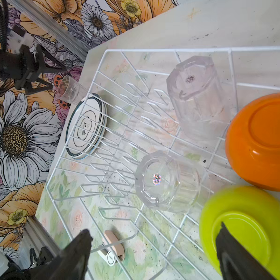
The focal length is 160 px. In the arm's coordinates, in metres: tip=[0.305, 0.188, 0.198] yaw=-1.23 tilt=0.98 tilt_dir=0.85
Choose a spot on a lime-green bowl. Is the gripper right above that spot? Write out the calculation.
Lime-green bowl: pixel (253, 232)
Where the gripper would land: (210, 223)
Offset right in the picture ~ 0.044 m
Offset up in the picture ~ -0.006 m
Picture right, in the arm's axes = (cos(yaw), sin(yaw)) = (cos(-1.23), sin(-1.23)) = (0.334, -0.942)
Picture up, in the arm's axes = (-sin(yaw), cos(yaw)) = (0.942, 0.334)
Move = offset right * picture right + offset up * picture up = 0.044 * (0.334, -0.942) + (-0.006) * (0.942, 0.334) = (0.009, -0.043) m
Target = tip + move = (0.305, 0.188) + (0.009, -0.043) = (0.314, 0.145) m
Distance to move = sqrt(0.009**2 + (-0.043)**2) = 0.044 m
Lined up (within 0.02 m)? 0.044 >= 0.02, so no
